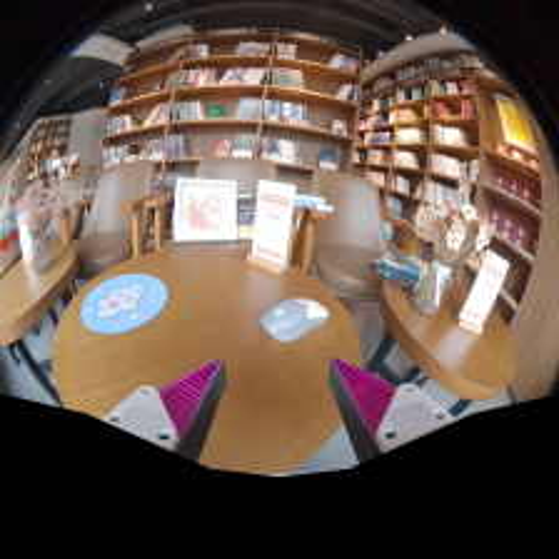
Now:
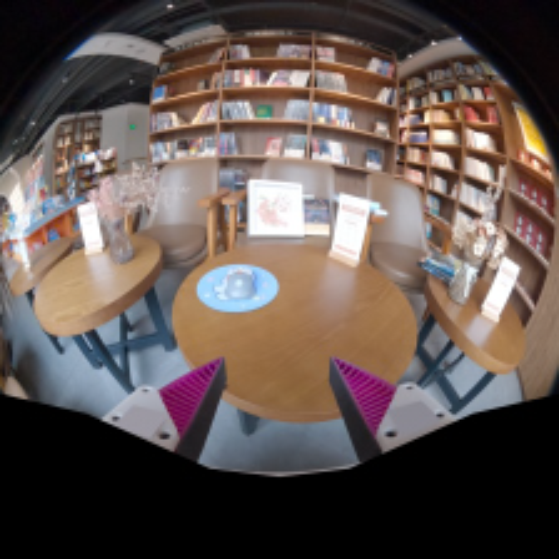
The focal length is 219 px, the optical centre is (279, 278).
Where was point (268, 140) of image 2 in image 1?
[217, 142]
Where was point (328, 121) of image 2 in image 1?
[280, 119]
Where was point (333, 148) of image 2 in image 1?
[284, 148]
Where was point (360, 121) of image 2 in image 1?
[316, 119]
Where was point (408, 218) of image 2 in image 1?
[362, 217]
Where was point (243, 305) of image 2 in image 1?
[116, 326]
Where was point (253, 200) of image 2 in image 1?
[179, 202]
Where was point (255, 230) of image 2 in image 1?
[181, 235]
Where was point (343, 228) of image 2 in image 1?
[263, 224]
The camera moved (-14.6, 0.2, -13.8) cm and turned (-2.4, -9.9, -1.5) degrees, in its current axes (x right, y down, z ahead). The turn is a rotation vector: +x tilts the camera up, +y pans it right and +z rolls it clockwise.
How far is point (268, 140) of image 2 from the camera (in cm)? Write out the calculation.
Same point in image 1: (217, 142)
Lens distortion: too large to triangulate
Depth by eye ≈ 194.2 cm
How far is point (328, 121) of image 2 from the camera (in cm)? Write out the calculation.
Same point in image 1: (280, 119)
Lens distortion: too large to triangulate
Depth by eye ≈ 158.8 cm
